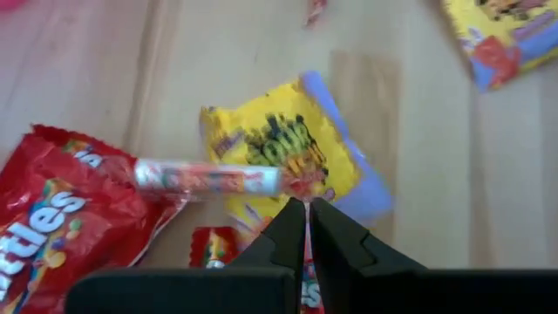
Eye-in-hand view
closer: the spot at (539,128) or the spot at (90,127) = the spot at (90,127)
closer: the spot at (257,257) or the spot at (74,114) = the spot at (257,257)
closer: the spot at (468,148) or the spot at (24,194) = the spot at (24,194)
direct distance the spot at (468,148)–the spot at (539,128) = 1.9 in
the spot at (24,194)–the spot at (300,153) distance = 4.5 in
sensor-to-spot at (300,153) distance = 5.2 in
